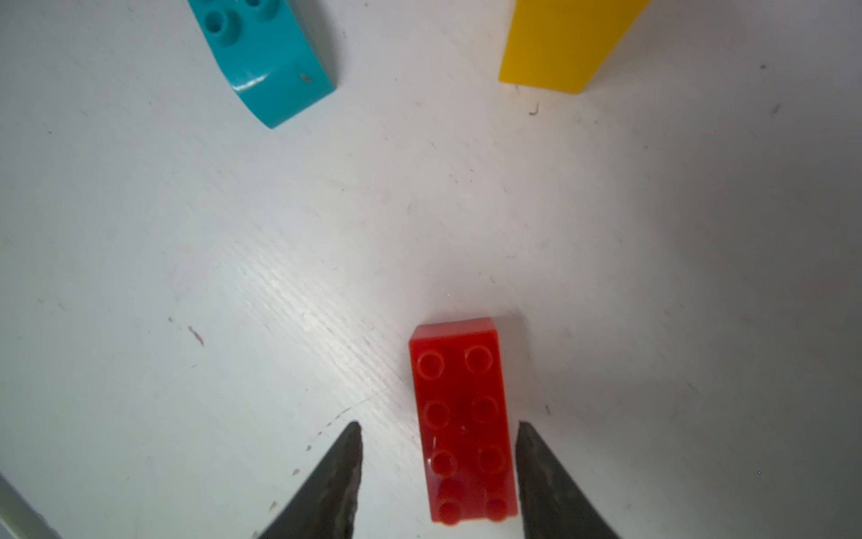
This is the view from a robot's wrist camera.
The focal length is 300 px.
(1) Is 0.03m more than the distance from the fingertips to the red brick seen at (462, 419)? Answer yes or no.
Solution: Yes.
